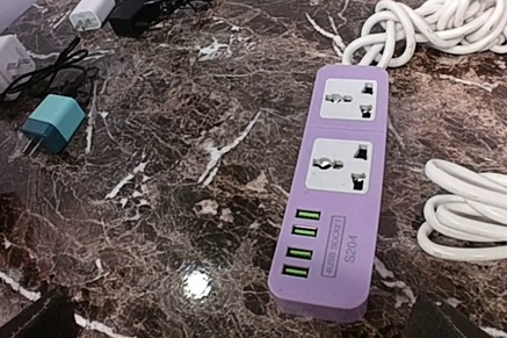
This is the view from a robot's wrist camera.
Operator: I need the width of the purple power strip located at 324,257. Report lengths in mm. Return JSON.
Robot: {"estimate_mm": 48}
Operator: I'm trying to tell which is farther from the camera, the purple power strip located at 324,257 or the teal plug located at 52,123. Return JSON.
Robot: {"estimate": "teal plug"}
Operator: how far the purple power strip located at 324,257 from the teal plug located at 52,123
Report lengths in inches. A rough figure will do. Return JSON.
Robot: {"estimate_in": 9}
